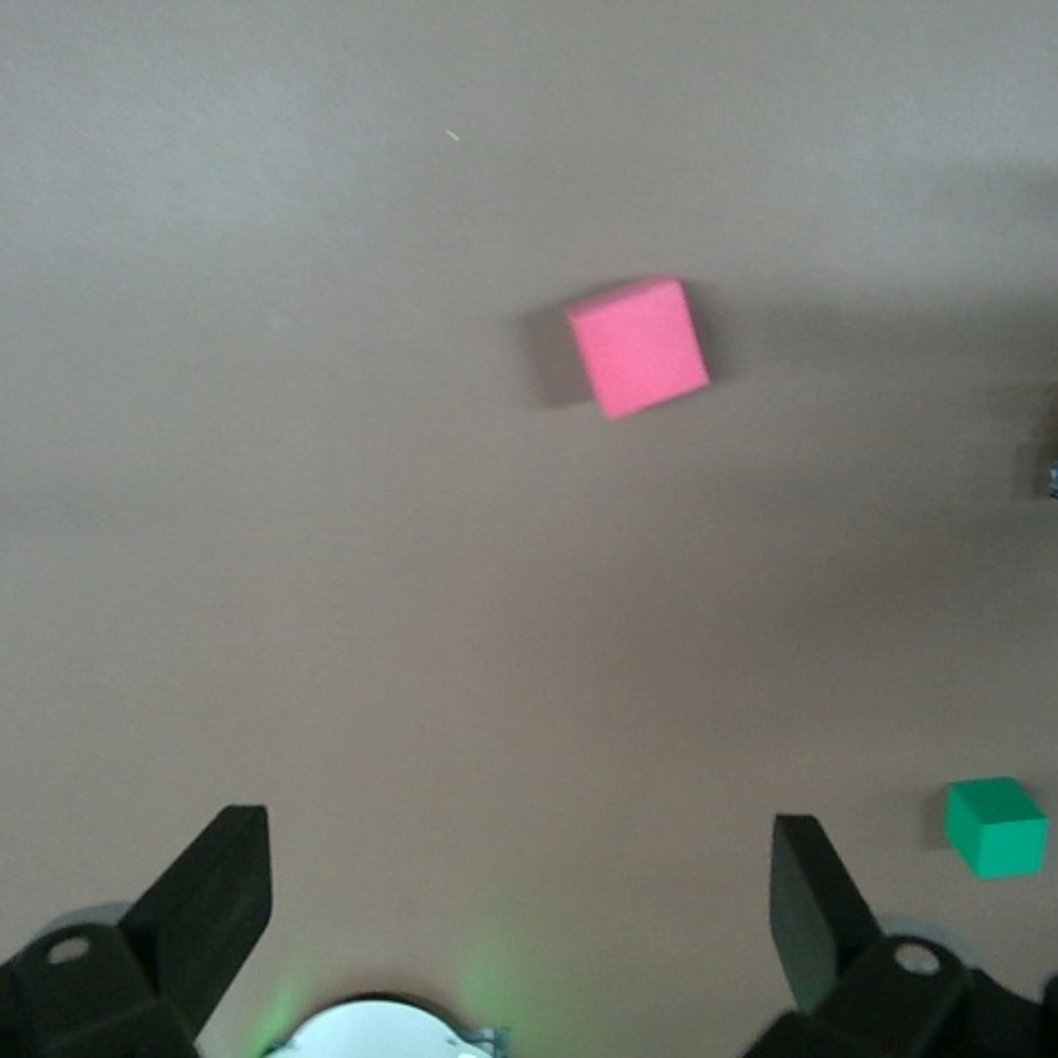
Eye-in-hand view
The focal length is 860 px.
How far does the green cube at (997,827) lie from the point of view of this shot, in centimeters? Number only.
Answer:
61
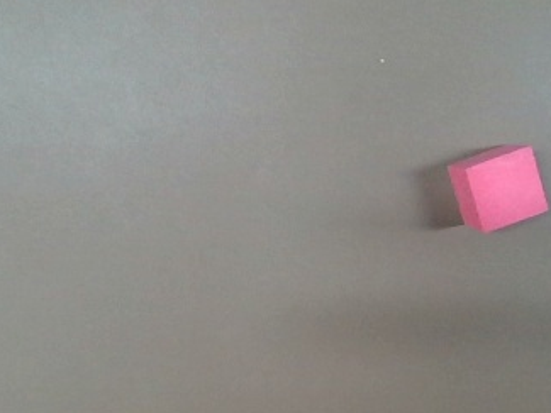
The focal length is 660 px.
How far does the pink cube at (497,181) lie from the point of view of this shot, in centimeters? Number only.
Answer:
56
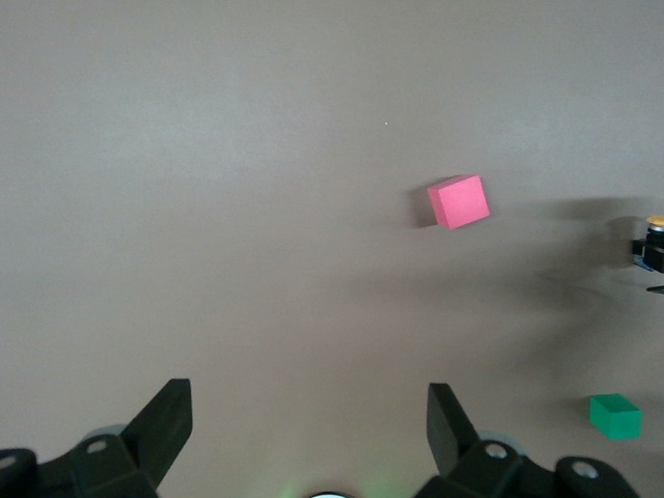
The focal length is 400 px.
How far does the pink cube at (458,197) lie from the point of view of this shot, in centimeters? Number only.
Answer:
55
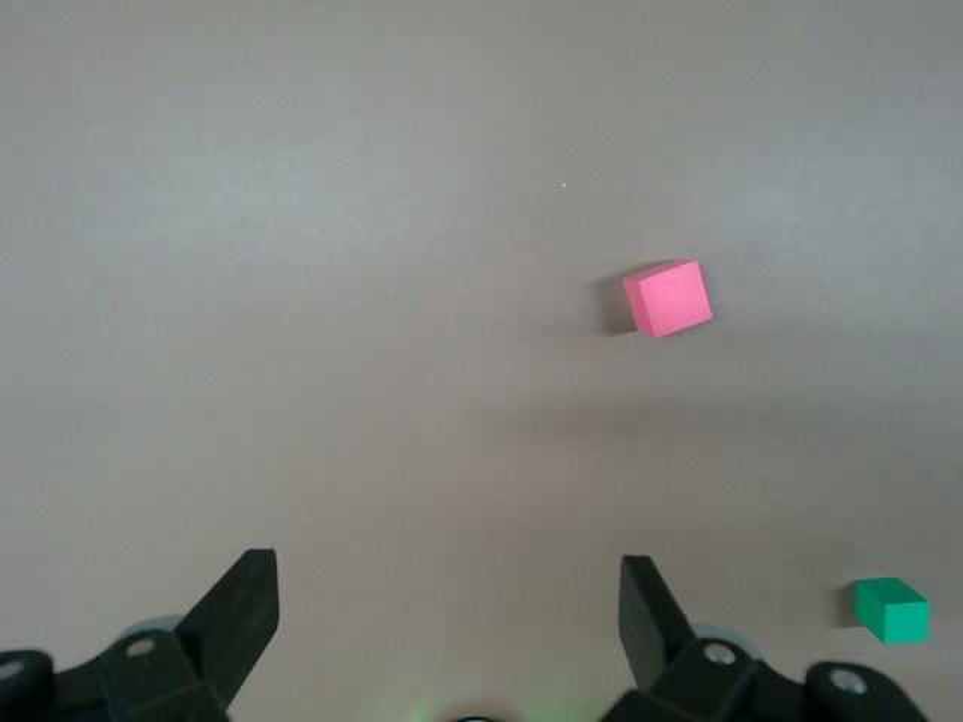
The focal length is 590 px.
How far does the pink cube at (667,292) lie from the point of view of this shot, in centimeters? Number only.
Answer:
56
